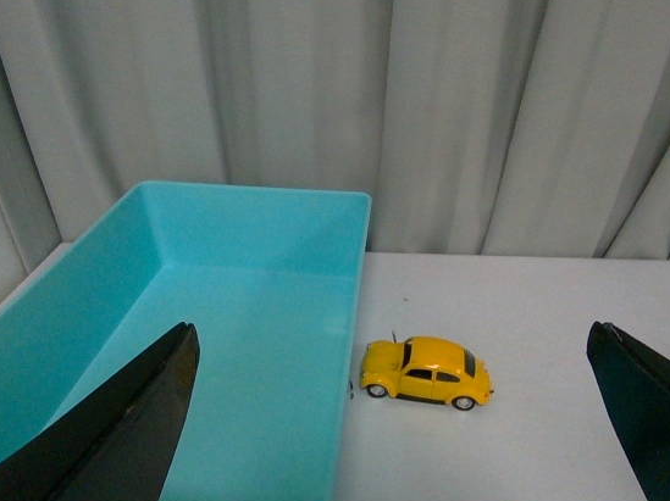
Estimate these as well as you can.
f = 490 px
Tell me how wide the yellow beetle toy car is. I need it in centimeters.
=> 5.0 centimetres
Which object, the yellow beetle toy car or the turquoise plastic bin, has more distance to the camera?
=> the turquoise plastic bin
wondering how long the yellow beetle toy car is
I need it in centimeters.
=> 10.1 centimetres
